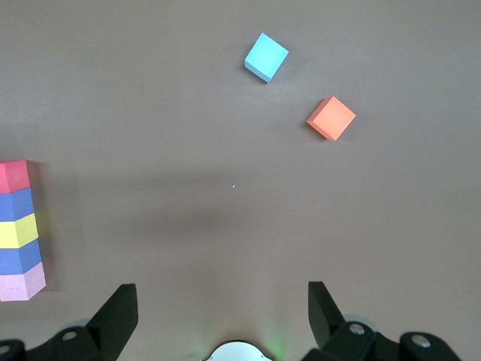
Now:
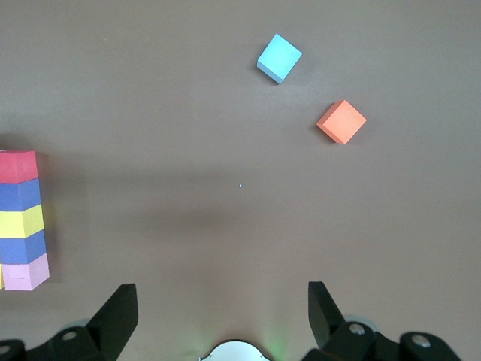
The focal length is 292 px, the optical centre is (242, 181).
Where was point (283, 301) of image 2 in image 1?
[282, 299]
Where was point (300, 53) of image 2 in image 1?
[286, 52]
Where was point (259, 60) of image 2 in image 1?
[246, 60]
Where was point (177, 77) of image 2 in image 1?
[166, 80]
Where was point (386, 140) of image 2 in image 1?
[377, 134]
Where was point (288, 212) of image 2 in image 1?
[283, 210]
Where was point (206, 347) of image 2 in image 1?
[207, 348]
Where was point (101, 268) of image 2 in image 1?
[98, 274]
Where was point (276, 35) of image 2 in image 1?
[262, 34]
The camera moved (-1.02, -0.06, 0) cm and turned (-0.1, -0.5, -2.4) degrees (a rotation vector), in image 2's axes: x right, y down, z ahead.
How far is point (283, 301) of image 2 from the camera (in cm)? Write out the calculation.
Same point in image 1: (282, 299)
Lens distortion: small
Without the rotation = (282, 299) rotated by (0.1, 0.5, 2.4) degrees = (280, 300)
Parallax in x = 280 - 283 = -3 px, too small to triangulate
Depth ≈ 69.8 cm
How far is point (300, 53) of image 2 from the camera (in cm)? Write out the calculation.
Same point in image 1: (286, 52)
Lens distortion: small
Without the rotation = (286, 52) rotated by (0.1, 0.5, 2.4) degrees = (294, 53)
Parallax in x = 294 - 300 = -6 px, too small to triangulate
Depth ≈ 53.6 cm
